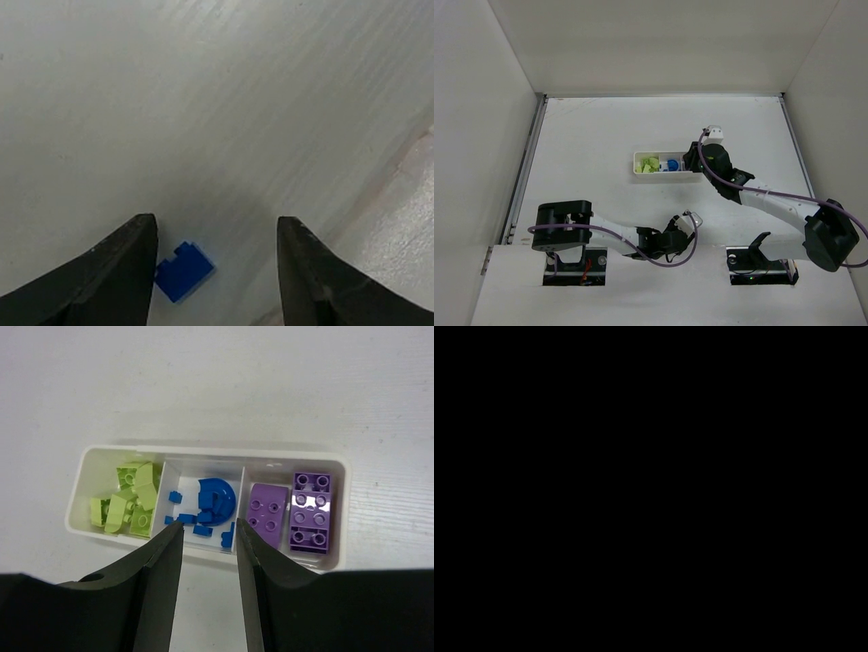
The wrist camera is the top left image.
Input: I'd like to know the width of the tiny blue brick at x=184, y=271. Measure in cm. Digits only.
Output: 1.2
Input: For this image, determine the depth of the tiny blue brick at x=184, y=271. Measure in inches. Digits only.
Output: 5.9
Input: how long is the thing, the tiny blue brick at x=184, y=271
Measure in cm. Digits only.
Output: 1.7
